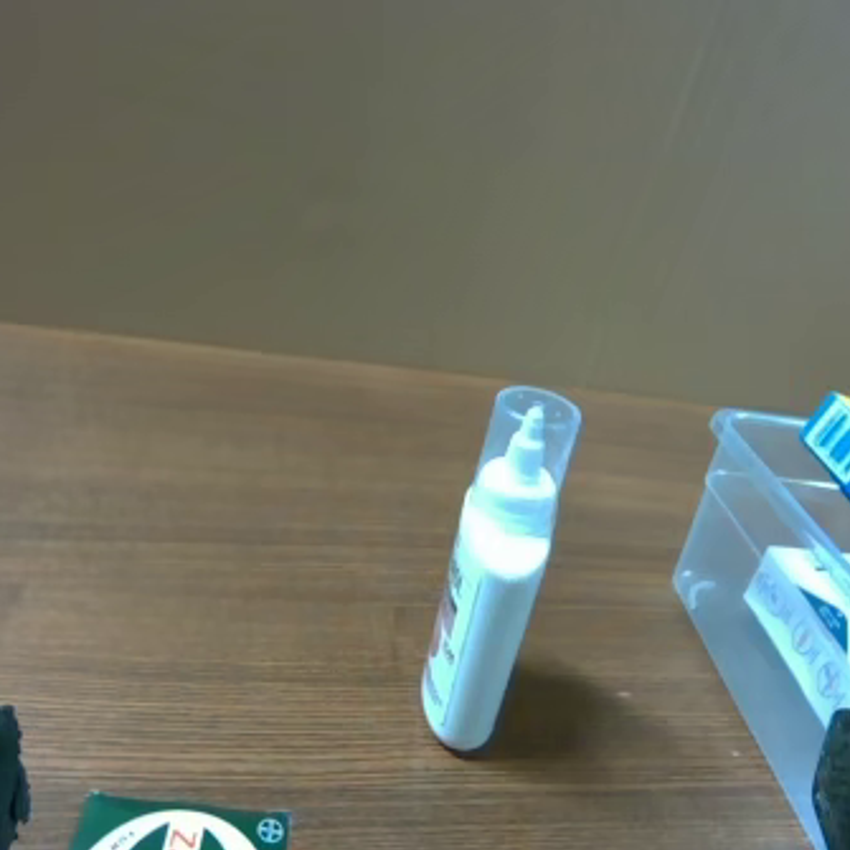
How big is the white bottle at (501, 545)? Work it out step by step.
Physical size ≈ 14.0 cm
Opposite edges: (452, 750), (539, 392)
Size in pixels = √((539 - 452)² + (750 - 392)²) = 368 px
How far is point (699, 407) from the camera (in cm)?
67.1
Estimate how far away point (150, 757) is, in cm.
28.6
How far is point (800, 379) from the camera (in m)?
0.68
